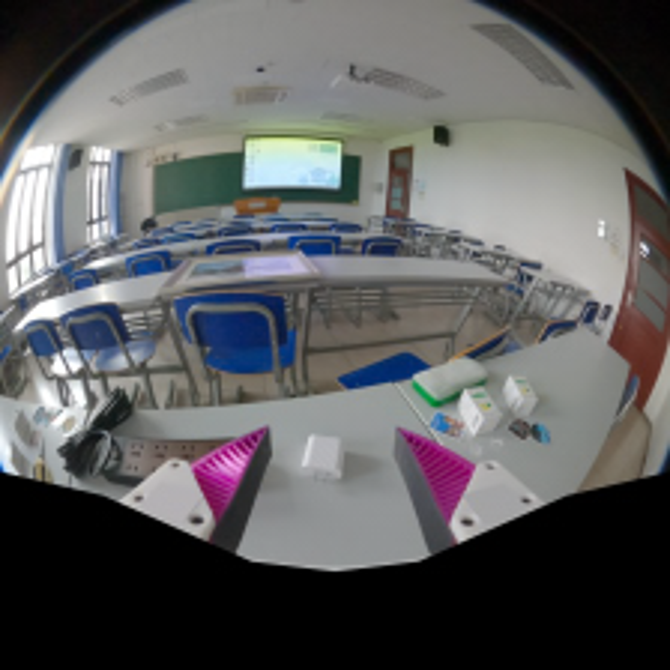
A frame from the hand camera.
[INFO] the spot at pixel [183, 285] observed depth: 83.4cm.
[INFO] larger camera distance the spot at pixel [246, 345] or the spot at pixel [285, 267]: The spot at pixel [285, 267].
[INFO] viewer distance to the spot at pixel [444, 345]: 216.4cm.
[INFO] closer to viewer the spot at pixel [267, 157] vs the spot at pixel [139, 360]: The spot at pixel [139, 360].
